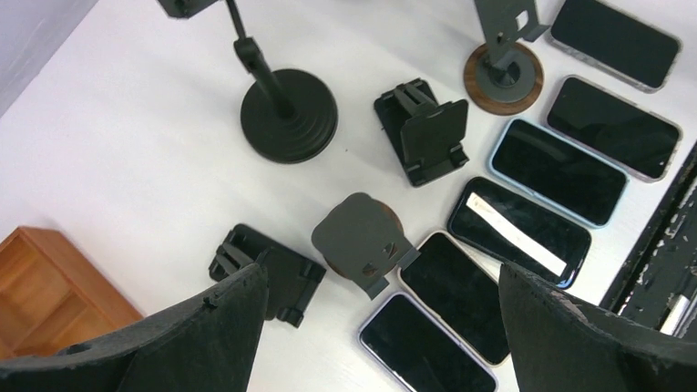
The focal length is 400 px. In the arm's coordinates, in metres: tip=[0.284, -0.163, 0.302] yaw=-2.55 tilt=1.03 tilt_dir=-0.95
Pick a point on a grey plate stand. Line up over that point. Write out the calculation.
Grey plate stand: pixel (363, 240)
Going straight down, the gripper lands at: (396, 274)
Gap right in the picture ≈ -0.029 m
Gap up in the picture ≈ 0.032 m
Picture right, in the arm's axes = (cos(yaw), sin(yaw)) = (cos(-2.55), sin(-2.55)) = (-0.830, -0.558)
Picture up, in the arm's axes = (-sin(yaw), cos(yaw)) = (0.558, -0.830)
Move = gap right × picture right + gap up × picture up = -0.029 × (-0.830, -0.558) + 0.032 × (0.558, -0.830) = (0.042, -0.010) m
Goal = tip + move = (0.284, -0.163) + (0.042, -0.010) = (0.326, -0.173) m
Distance to move = √(0.042² + (-0.010)²) = 0.043 m
Already lined up (within 0.02 m)? 0.043 ≥ 0.02, so no
